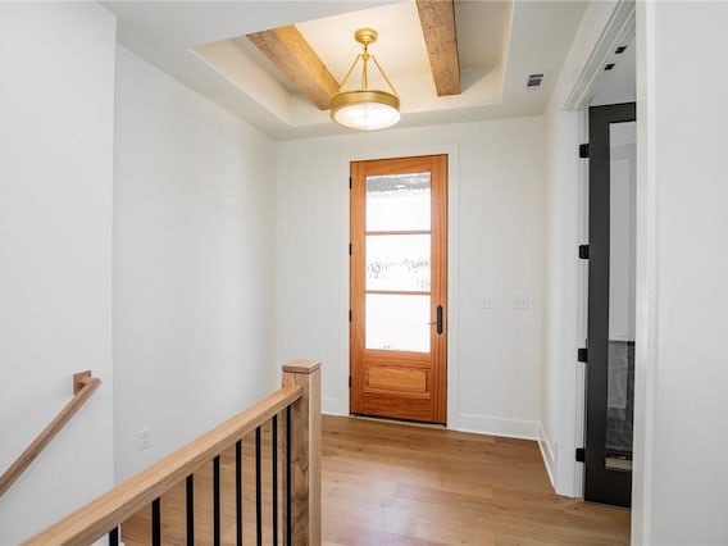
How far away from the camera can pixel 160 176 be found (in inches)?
99.7

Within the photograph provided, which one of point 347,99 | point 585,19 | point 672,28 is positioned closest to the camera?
point 672,28

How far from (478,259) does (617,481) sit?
1796 mm

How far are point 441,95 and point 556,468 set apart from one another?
2764mm

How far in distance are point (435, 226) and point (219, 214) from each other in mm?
1821

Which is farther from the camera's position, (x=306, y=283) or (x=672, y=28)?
(x=306, y=283)

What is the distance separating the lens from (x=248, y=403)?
3.53 metres

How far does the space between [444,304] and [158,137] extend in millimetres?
2527

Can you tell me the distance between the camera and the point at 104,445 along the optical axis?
6.19 ft

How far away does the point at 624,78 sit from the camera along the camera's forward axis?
2.31 m

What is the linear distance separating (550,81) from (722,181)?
1.94 m

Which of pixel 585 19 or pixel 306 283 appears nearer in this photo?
pixel 585 19

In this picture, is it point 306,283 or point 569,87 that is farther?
point 306,283

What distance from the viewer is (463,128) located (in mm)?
3475

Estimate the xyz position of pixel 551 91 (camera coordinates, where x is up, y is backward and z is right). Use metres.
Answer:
(1.28, -2.82, 1.33)

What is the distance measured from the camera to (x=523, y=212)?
333 cm

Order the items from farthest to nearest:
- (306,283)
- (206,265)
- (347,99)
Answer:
1. (306,283)
2. (206,265)
3. (347,99)

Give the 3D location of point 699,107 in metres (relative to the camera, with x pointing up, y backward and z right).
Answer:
(0.44, -1.06, 0.89)

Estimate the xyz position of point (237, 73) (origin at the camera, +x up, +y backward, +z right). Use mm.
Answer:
(1408, -2785, -894)

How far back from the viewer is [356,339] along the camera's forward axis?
148 inches

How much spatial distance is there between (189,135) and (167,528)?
8.04 ft

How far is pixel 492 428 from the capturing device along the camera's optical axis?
11.1 feet

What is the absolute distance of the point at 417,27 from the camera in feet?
8.53
